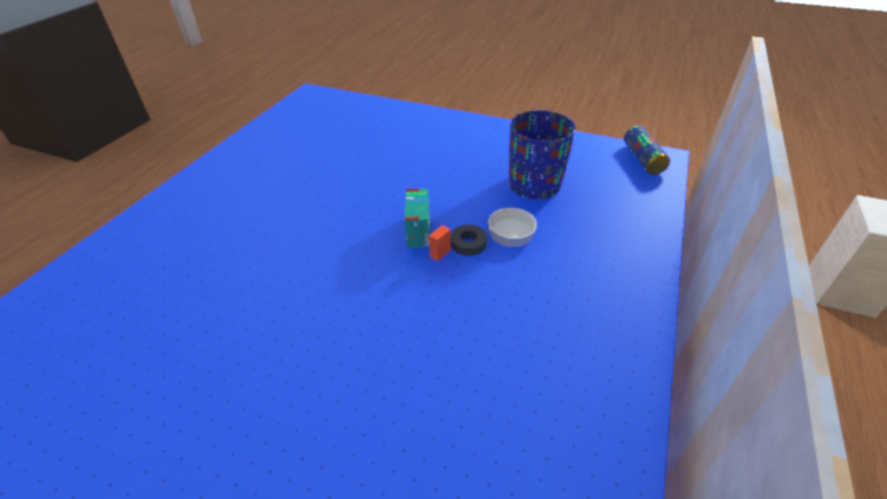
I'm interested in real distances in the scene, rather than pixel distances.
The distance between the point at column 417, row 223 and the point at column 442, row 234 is 2.0 in.
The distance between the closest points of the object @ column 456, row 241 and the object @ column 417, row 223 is 1.6 in.
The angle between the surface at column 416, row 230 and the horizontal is 90°.
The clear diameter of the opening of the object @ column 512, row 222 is 3.4 in.
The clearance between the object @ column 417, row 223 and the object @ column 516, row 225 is 4.4 in.
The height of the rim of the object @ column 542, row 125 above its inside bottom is 5.3 in.
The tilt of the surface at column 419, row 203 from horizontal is 0°.
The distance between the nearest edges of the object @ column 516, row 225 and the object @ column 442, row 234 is 3.2 in.
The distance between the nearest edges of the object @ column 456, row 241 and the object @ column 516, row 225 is 0.4 in.
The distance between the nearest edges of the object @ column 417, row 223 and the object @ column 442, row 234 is 0.7 in.
